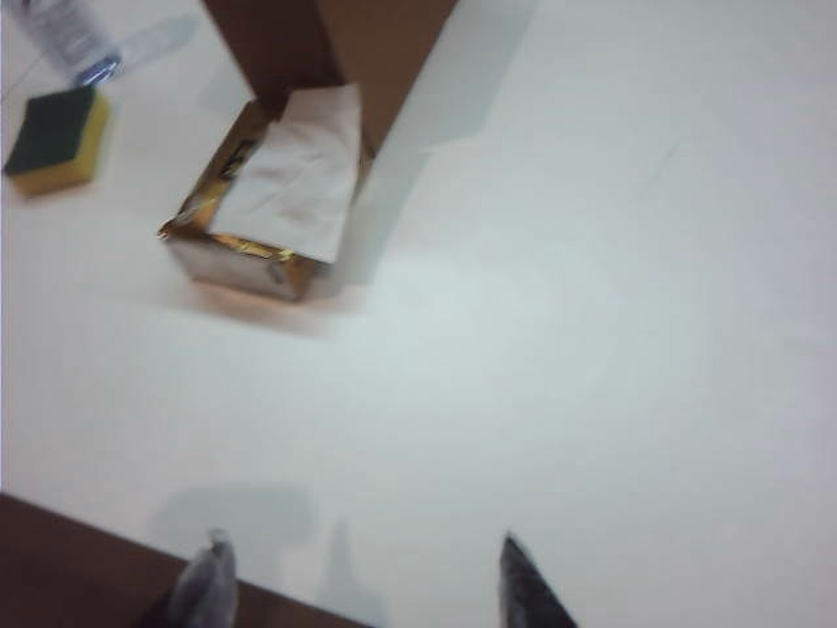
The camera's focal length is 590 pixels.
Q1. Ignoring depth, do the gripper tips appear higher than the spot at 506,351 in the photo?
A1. No.

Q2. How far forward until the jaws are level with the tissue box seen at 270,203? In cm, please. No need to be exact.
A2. 32 centimetres.

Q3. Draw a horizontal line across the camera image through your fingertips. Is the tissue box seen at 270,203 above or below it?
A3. Above.

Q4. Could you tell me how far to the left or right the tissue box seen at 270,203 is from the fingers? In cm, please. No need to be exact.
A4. Left 10 centimetres.

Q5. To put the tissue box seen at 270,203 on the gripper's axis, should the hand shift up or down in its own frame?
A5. Down.

